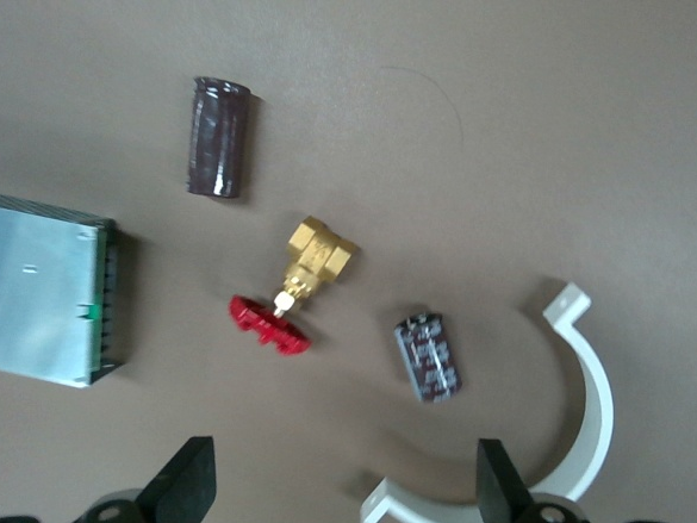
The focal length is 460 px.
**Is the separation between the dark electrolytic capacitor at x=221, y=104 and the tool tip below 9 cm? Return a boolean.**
False

